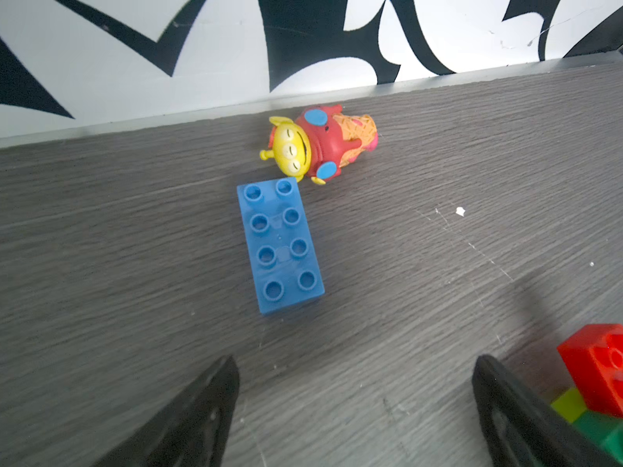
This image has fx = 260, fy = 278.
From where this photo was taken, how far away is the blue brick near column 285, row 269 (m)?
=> The camera is 0.121 m from the blue brick near column 285, row 269.
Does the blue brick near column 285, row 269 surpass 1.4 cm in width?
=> yes
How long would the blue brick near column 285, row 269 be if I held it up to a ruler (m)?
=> Roughly 0.060 m.
